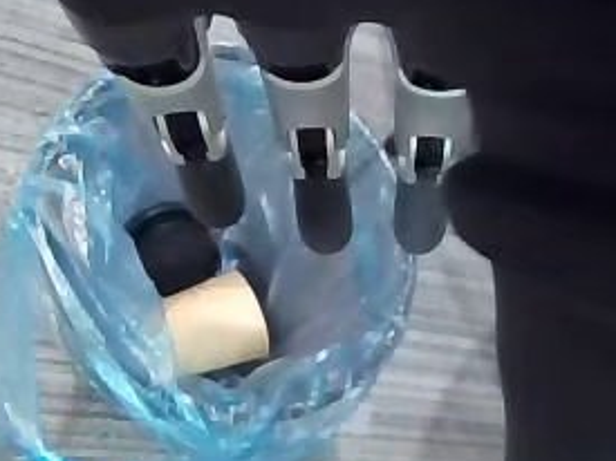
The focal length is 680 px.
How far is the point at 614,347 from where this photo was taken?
0.053m

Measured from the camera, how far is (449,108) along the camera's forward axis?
14.3 centimetres

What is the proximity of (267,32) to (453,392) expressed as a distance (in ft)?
1.992

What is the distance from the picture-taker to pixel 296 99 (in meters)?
0.159

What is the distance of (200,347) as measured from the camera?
0.516 metres

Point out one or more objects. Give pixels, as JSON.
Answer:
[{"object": "small bin", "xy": [50, 417]}]

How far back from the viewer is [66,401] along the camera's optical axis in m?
0.587

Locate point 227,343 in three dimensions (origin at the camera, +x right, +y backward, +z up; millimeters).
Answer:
(-59, -523, -86)

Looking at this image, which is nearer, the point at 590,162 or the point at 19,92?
the point at 590,162

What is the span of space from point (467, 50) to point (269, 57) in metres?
0.080

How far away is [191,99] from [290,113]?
0.074 ft

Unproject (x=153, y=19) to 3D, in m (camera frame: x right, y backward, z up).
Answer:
(-0.018, -0.097, 0.026)

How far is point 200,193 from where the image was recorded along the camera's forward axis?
0.191 metres

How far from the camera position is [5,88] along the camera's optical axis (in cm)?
62.9

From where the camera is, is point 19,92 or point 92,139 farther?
point 19,92

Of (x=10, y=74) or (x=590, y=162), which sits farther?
(x=10, y=74)

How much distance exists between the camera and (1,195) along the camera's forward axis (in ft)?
1.986

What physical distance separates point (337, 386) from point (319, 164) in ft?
0.823
